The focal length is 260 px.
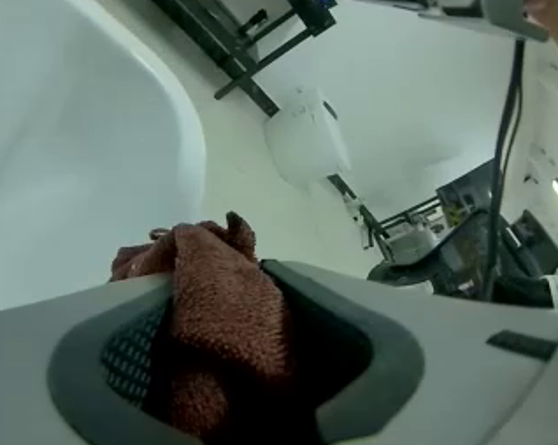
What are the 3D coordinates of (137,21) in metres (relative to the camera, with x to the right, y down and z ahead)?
(-0.709, -0.998, 0.951)

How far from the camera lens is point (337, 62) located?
1.718 metres

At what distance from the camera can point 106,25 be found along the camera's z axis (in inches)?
6.31

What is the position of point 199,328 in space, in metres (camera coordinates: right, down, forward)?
(-0.023, 0.033, 0.080)

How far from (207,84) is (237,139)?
39.2 centimetres

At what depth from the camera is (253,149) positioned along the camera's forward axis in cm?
168.0

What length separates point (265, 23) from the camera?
51.32 inches

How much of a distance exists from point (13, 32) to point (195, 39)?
1.668 m

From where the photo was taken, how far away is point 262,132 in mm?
1884

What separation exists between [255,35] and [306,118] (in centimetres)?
65.3

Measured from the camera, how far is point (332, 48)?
5.294 feet

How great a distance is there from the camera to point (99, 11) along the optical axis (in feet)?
0.489

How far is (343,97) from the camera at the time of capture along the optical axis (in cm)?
199.7

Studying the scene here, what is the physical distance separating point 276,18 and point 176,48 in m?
0.655

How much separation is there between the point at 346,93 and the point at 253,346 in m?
2.244

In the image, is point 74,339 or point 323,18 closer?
point 74,339

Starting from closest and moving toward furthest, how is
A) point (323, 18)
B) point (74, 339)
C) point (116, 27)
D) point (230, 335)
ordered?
point (74, 339) → point (230, 335) → point (116, 27) → point (323, 18)

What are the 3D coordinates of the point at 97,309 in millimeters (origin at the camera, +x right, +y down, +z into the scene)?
(-52, 29, 70)

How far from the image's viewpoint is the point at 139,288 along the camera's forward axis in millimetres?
86

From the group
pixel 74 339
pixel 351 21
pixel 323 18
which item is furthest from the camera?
pixel 351 21

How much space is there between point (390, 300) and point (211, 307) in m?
0.056

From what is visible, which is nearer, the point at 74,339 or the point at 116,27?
the point at 74,339
